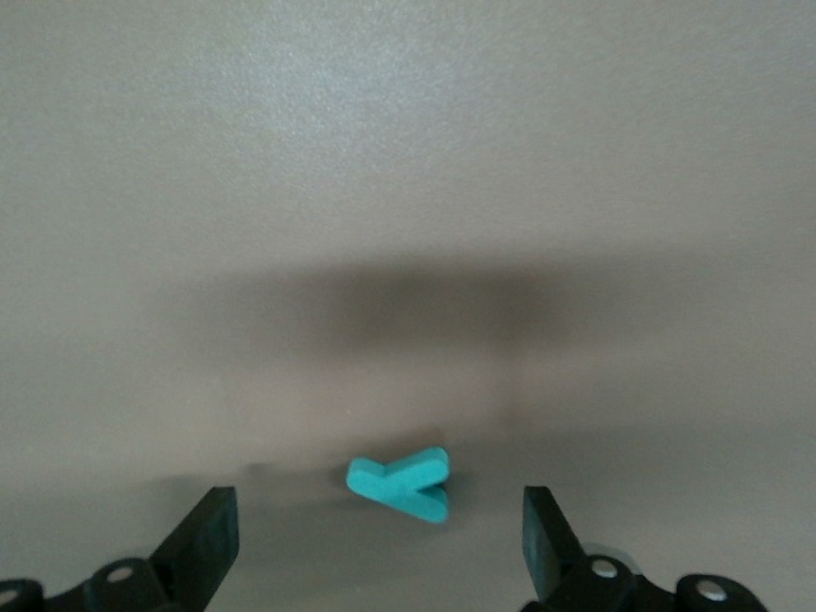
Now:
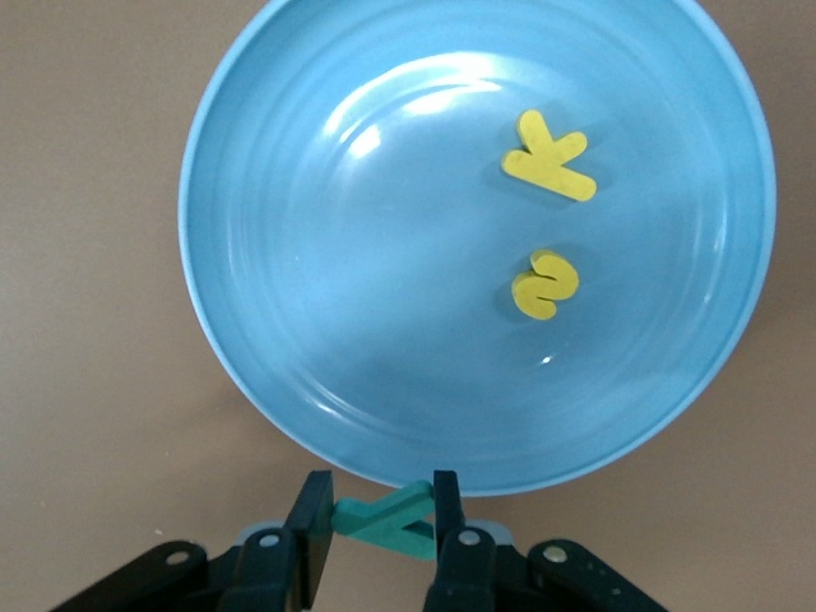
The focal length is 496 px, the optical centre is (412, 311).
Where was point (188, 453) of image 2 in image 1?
out of view
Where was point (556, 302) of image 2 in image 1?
out of view
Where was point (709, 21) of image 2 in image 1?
out of view
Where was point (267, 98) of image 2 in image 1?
out of view
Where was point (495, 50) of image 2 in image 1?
out of view
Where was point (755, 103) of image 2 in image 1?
out of view
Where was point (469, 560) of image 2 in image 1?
on the gripper
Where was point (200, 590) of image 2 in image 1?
on the gripper
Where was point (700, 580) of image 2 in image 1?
out of view
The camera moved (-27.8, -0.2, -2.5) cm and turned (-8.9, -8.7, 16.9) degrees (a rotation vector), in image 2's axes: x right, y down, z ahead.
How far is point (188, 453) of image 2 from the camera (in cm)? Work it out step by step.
Same point in image 1: out of view, so can't triangulate
Estimated depth ≈ 23.7 cm
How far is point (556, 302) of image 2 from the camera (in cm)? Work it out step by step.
Same point in image 1: out of view, so can't triangulate
Estimated depth ≈ 19.0 cm
